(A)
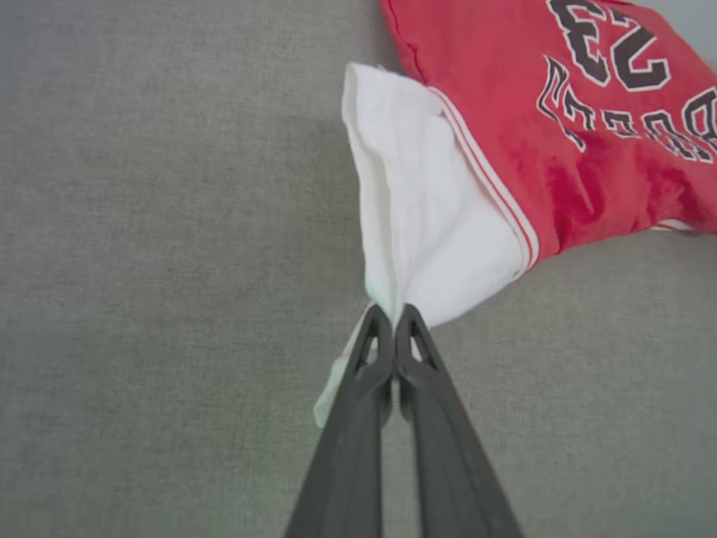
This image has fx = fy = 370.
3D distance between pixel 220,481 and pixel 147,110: 199mm.
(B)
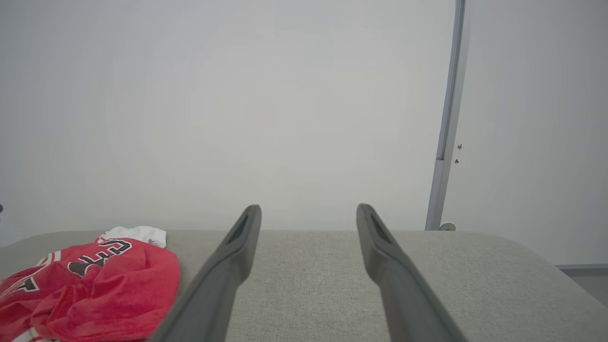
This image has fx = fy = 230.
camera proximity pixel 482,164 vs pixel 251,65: Pixel 251,65.
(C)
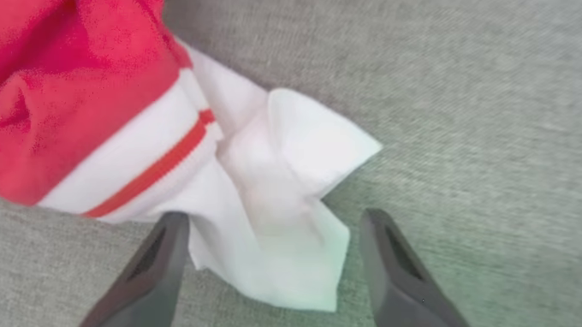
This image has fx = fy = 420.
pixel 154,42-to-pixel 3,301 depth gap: 46mm.
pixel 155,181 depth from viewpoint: 92mm.
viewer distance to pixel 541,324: 123mm.
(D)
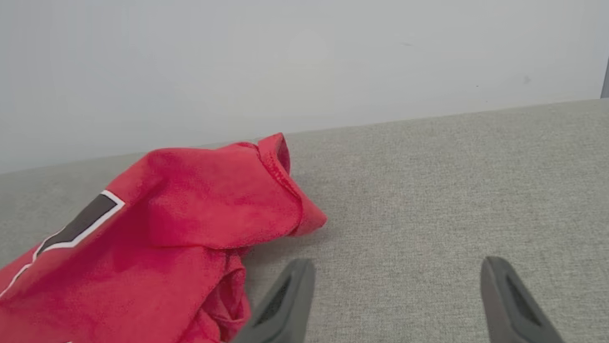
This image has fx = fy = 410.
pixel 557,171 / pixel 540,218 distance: 56mm.
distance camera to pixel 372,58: 537mm.
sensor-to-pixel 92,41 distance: 586mm.
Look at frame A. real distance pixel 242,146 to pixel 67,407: 155mm.
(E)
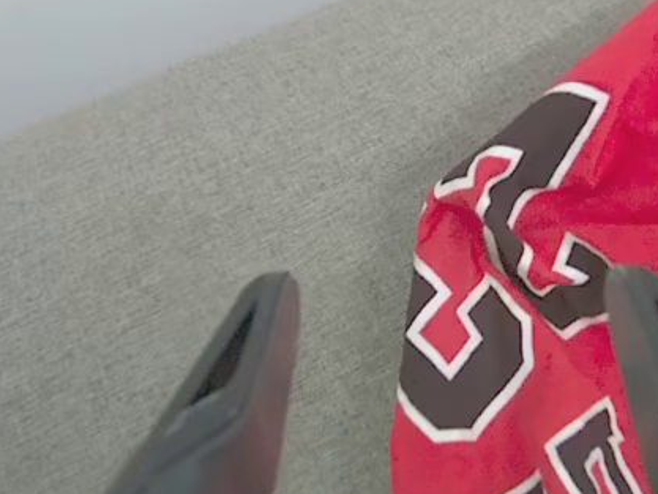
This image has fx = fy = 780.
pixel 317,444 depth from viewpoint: 239mm.
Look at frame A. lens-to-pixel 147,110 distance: 213mm.
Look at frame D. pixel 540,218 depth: 249mm.
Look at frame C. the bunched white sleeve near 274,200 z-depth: 111mm.
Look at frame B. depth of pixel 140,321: 236mm.
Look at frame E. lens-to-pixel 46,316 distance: 280mm.
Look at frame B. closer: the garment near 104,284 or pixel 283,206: The garment near 104,284.
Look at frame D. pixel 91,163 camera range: 520mm.
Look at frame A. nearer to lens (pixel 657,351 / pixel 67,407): Pixel 67,407.
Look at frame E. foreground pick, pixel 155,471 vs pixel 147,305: Pixel 155,471.
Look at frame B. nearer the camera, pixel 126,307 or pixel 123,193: Pixel 126,307.
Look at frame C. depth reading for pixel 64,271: 131mm.
